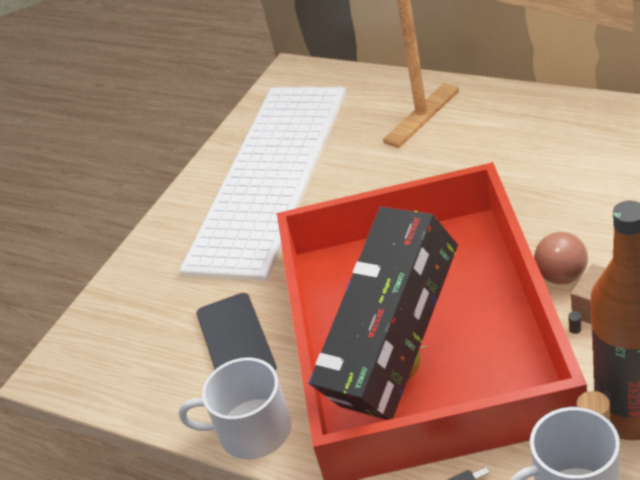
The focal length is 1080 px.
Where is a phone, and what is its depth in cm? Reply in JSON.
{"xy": [233, 331], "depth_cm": 140.7}
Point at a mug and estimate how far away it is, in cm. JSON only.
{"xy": [243, 397], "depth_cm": 131.4}
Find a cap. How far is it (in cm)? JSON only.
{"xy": [574, 322], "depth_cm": 129.1}
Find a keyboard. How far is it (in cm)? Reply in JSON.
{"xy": [264, 185], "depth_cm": 160.6}
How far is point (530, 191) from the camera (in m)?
1.51
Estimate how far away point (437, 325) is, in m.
1.35
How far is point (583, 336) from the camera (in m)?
1.30
